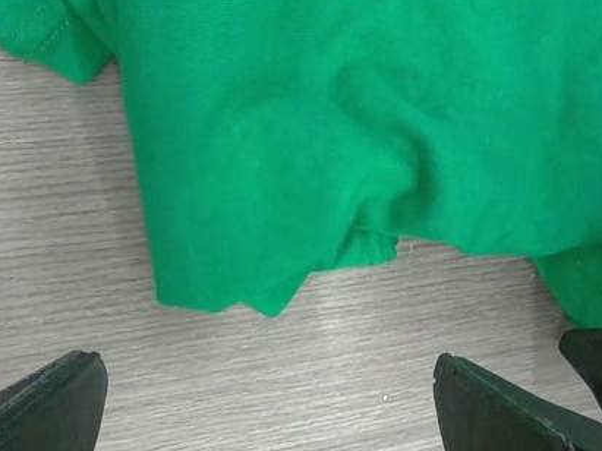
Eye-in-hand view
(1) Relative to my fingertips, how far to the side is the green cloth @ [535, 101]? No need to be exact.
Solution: That's 11 centimetres to the right.
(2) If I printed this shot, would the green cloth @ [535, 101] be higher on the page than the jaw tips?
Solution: Yes.
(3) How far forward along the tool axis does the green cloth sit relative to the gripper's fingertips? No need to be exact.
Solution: 13 centimetres along the approach axis.
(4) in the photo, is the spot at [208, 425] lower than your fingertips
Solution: Yes.
